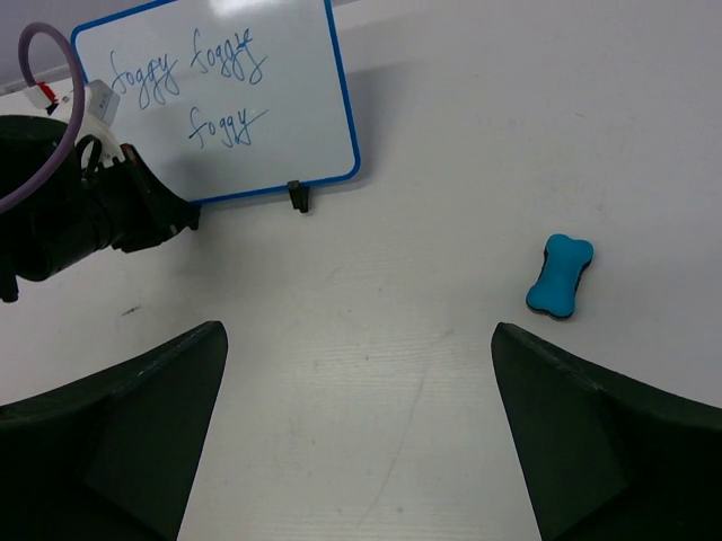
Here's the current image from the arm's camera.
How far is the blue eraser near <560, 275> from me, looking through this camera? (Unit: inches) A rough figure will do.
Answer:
Approx. 15 in
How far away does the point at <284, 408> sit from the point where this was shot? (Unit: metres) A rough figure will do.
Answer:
Approx. 0.43 m
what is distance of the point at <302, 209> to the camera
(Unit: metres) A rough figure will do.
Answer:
Approx. 0.49 m
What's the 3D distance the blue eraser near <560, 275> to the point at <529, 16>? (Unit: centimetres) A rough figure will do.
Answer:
Approx. 32 cm
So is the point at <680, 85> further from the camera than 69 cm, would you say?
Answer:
No
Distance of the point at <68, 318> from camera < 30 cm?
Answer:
No
